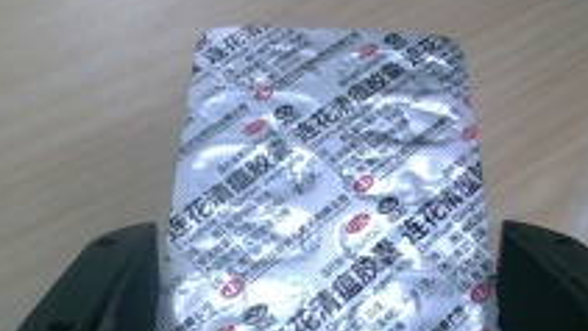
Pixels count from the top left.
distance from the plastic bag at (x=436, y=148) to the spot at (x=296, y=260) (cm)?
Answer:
Not found
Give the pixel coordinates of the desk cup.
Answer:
Not found
